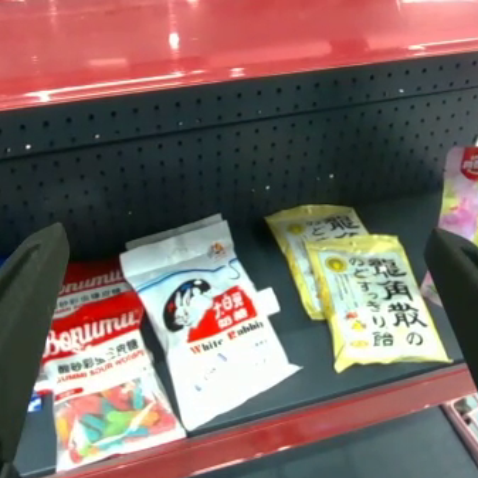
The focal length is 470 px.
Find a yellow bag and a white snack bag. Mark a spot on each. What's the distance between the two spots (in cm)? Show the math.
Yellow bag: at (380, 321), depth ≈ 53.4 cm
White snack bag: at (189, 278), depth ≈ 54.4 cm
Difference in the image plane ≈ 22.6 cm
Depth difference = 54.4 − 53.4 = 1.0 cm
Total distance = √(difference in the image plane² + depth difference²) = √(22.6² + 1.0²) = 22.6 cm
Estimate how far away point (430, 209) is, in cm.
70.5
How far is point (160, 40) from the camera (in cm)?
17.0
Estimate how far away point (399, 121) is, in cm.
63.5
